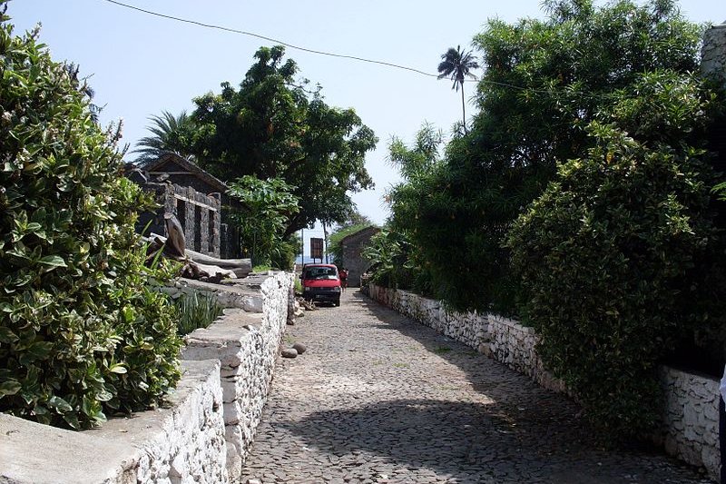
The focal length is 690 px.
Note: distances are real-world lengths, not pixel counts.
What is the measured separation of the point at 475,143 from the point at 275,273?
30.7 ft

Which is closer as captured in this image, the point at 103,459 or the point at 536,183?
the point at 103,459

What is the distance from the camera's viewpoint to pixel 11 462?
230 centimetres

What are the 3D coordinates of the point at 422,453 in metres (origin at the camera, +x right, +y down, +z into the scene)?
(0.62, 2.21, 7.24)

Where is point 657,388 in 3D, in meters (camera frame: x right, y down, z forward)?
(2.96, 1.47, 6.98)

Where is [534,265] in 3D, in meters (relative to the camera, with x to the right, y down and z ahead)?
(1.87, 0.26, 7.54)

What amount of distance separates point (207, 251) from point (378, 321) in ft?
20.5

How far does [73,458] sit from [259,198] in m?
21.7

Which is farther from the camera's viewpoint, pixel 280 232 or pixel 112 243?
pixel 280 232

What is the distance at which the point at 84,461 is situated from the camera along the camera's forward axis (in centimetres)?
251

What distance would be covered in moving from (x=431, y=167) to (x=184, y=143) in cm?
3140

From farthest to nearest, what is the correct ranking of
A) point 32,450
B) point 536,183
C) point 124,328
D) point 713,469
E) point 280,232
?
point 280,232 → point 536,183 → point 713,469 → point 124,328 → point 32,450

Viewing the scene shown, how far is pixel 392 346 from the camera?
16.0 metres

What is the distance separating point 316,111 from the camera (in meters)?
38.4

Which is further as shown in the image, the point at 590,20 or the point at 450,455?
the point at 590,20

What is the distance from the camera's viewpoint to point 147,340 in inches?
147

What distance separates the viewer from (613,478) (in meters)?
6.29

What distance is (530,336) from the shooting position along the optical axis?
11.8 m

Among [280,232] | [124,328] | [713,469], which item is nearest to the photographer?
[124,328]

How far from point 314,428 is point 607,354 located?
11.5ft

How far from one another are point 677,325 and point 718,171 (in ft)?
5.50

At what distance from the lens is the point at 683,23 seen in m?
8.62

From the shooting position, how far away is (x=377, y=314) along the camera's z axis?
25797mm
